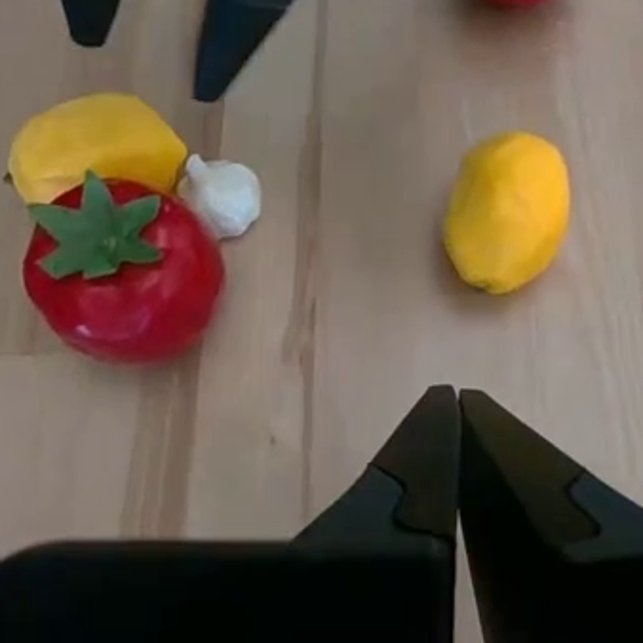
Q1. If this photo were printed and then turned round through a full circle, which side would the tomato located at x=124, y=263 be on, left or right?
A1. Left.

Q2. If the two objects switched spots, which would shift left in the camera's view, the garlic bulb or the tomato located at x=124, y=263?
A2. The garlic bulb.

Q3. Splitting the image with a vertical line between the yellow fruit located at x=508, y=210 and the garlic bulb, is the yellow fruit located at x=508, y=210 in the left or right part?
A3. Right.

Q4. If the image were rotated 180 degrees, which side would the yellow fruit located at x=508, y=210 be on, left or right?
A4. Left.

